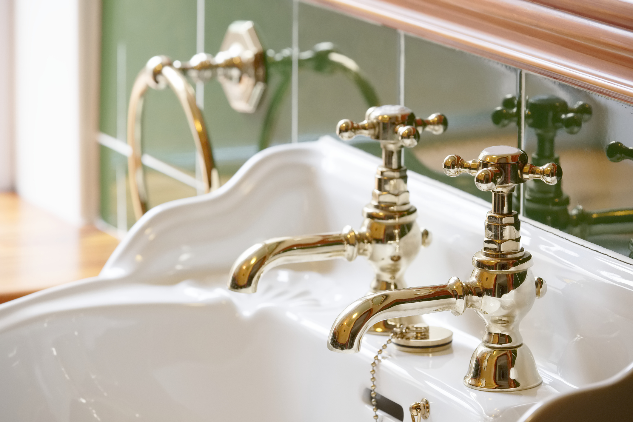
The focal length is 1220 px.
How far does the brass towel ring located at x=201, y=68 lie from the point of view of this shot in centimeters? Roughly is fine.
90

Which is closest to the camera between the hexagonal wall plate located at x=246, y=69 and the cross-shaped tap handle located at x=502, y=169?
cross-shaped tap handle

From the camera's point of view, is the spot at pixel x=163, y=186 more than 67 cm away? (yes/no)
Yes.

